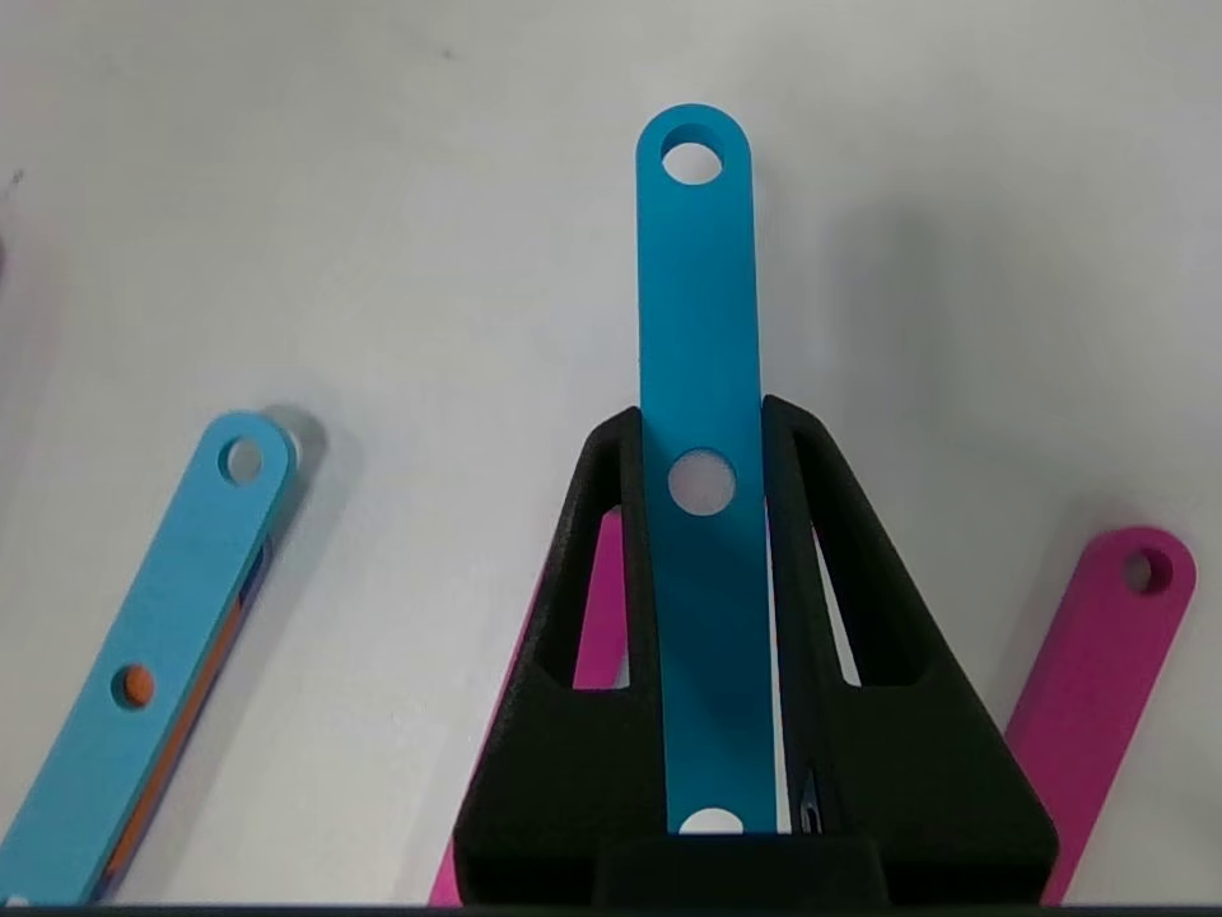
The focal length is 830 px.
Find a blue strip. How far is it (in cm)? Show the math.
Location: (702, 420)
Edges: (686, 104), (724, 806)
Apparent size = sqrt((724 - 686)^2 + (806 - 104)^2) = 703 px
True size ≈ 10.9 cm
Depth = focal length * true size / apparent size = 830 * 10.9 / 703 = 12.9 cm
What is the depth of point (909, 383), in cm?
16.6
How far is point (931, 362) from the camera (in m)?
0.17
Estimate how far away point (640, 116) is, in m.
0.18
